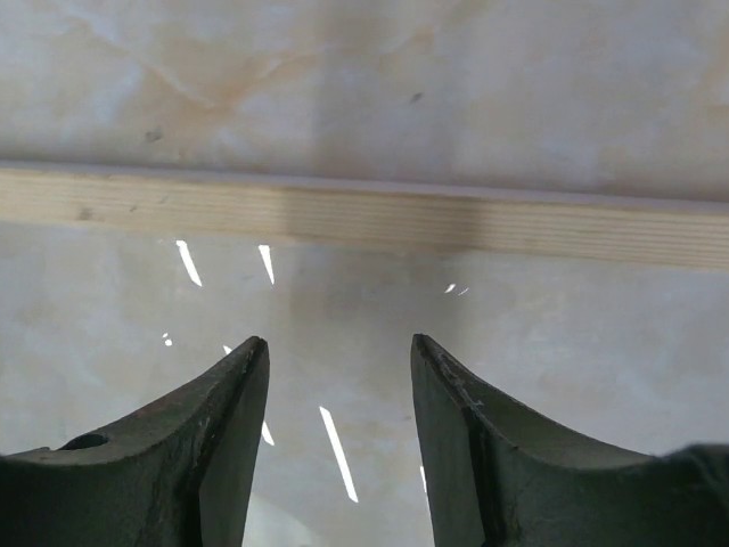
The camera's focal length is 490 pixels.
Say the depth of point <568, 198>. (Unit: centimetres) 13.7
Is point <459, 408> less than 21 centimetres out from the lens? yes
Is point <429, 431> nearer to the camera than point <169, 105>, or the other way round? point <429, 431>
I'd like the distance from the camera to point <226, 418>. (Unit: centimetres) 9.6
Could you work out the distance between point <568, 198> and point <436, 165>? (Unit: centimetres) 4.0
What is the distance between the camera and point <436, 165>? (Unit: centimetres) 15.2
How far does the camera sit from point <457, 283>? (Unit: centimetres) 16.3
